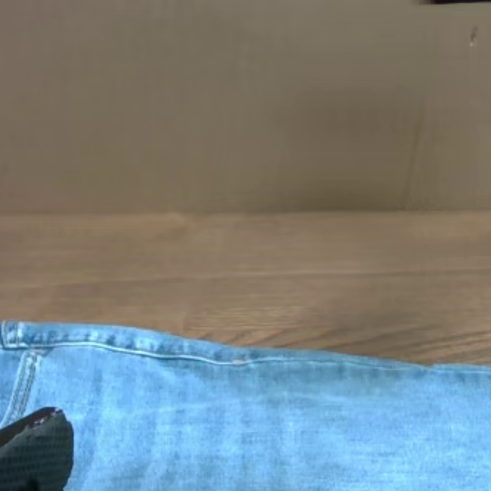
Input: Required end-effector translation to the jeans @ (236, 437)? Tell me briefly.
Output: Estimate: 42mm left, 159mm down and 155mm forward.
